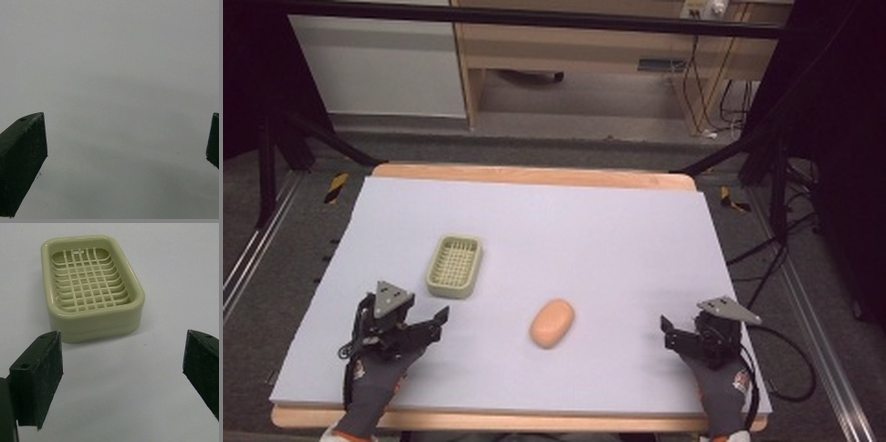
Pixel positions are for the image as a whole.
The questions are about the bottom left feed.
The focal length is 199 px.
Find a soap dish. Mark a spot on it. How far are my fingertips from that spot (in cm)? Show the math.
Where the fingertips would meet: at (120, 345), depth ≈ 11.4 cm
Soap dish: at (92, 287), depth ≈ 20.3 cm
Ahead = object depth - fingertip depth = 20.3 - 11.4 = 8.9 cm
Right of the fingertips ≈ -2.0 cm
Down from the fingertips ≈ -5.4 cm
Total distance = √(ahead² + right² + down²) = √(8.9² + (-2.0)² + (-5.4)²) = 10.6 cm
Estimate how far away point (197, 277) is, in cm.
24.2
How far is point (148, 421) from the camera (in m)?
0.140
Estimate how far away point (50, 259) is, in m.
0.210
